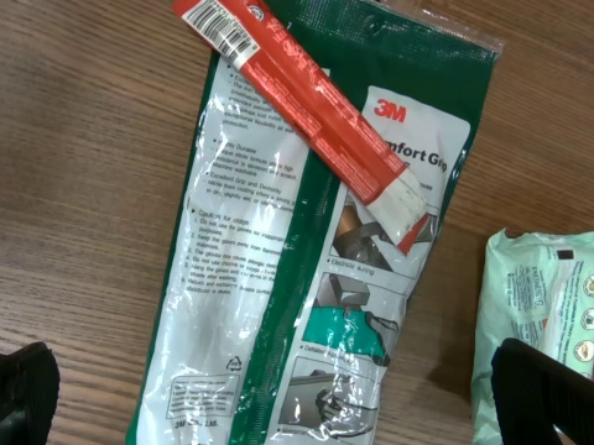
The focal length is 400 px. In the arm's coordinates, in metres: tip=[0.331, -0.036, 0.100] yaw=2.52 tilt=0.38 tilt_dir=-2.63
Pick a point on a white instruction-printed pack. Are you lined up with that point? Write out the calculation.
White instruction-printed pack: pixel (292, 278)
Where the gripper would land: (247, 269)
Offset right in the image ≈ 0.023 m
Offset up in the image ≈ -0.006 m
Image right, in the arm's axes = (cos(yaw), sin(yaw)) = (cos(2.52), sin(2.52)) = (-0.813, 0.582)
Image up, in the arm's axes = (-sin(yaw), cos(yaw)) = (-0.582, -0.813)
Move = offset right × image right + offset up × image up = 0.023 × (-0.813, 0.582) + (-0.006) × (-0.582, -0.813) = (-0.015, 0.018) m
Goal = tip + move = (0.331, -0.036) + (-0.015, 0.018) = (0.316, -0.018) m
Length of the move = √((-0.015)² + 0.018²) = 0.023 m
Lined up (within 0.02 m)? 0.023 ≥ 0.02, so no
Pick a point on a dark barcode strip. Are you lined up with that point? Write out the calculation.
Dark barcode strip: pixel (210, 19)
Where the gripper would land: (247, 269)
Offset right in the image ≈ -0.016 m
Offset up in the image ≈ 0.110 m
Image right, in the arm's axes = (cos(yaw), sin(yaw)) = (cos(2.52), sin(2.52)) = (-0.813, 0.582)
Image up, in the arm's axes = (-sin(yaw), cos(yaw)) = (-0.582, -0.813)
Move = offset right × image right + offset up × image up = -0.016 × (-0.813, 0.582) + 0.110 × (-0.582, -0.813) = (-0.051, -0.099) m
Goal = tip + move = (0.331, -0.036) + (-0.051, -0.099) = (0.280, -0.135) m
Length of the move = √((-0.051)² + (-0.099)²) = 0.111 m
Lined up (within 0.02 m)? 0.111 ≥ 0.02, so no
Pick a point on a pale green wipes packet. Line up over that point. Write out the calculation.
Pale green wipes packet: pixel (540, 300)
Where the gripper would land: (247, 269)
Offset right in the image ≈ 0.150 m
Offset up in the image ≈ -0.018 m
Image right, in the arm's axes = (cos(yaw), sin(yaw)) = (cos(2.52), sin(2.52)) = (-0.813, 0.582)
Image up, in the arm's axes = (-sin(yaw), cos(yaw)) = (-0.582, -0.813)
Move = offset right × image right + offset up × image up = 0.150 × (-0.813, 0.582) + (-0.018) × (-0.582, -0.813) = (-0.111, 0.102) m
Goal = tip + move = (0.331, -0.036) + (-0.111, 0.102) = (0.220, 0.066) m
Length of the move = √((-0.111)² + 0.102²) = 0.151 m
Already lined up (within 0.02 m)? 0.151 ≥ 0.02, so no
